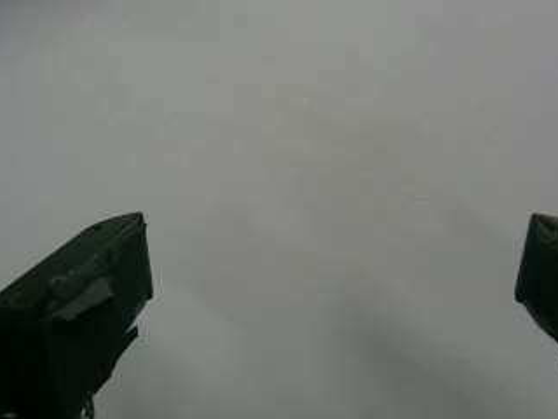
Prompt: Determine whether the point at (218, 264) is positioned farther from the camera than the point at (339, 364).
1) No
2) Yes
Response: 2

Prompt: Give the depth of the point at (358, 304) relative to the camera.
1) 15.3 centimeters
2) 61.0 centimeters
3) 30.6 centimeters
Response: 1

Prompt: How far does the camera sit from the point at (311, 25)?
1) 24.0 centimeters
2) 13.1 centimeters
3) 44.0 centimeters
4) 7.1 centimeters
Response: 1

